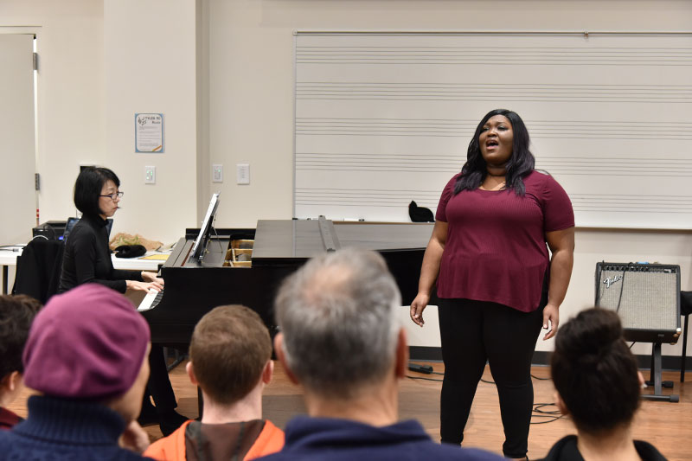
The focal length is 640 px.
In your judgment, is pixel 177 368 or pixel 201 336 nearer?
pixel 201 336

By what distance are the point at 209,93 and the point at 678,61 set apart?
126 inches

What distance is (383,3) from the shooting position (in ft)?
14.6

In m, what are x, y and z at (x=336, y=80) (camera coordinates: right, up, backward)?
(-0.07, 1.04, -4.46)

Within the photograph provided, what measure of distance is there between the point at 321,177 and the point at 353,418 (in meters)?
3.81

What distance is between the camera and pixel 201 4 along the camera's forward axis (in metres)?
4.42

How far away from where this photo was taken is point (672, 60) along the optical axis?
4.29 metres

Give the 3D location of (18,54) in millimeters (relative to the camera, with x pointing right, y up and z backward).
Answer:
(-2354, 1269, -4625)

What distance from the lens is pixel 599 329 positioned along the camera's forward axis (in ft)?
3.74

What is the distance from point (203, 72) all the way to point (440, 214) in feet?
8.40

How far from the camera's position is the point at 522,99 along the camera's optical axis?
4395 millimetres

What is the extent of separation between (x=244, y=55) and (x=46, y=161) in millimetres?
1651

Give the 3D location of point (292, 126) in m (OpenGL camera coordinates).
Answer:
(-0.38, 0.73, -4.54)

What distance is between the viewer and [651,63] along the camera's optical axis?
430 cm

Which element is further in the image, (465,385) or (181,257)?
(181,257)

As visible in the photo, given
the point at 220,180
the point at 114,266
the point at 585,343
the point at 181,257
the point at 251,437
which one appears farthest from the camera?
the point at 220,180

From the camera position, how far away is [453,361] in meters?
2.47

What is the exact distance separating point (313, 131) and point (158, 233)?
128cm

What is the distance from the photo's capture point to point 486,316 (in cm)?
239

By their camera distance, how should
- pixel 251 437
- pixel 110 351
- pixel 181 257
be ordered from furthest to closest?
pixel 181 257 → pixel 251 437 → pixel 110 351

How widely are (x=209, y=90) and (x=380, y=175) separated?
4.42 feet

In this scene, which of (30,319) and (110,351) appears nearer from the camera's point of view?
(110,351)

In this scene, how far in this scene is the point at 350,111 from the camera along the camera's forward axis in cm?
446
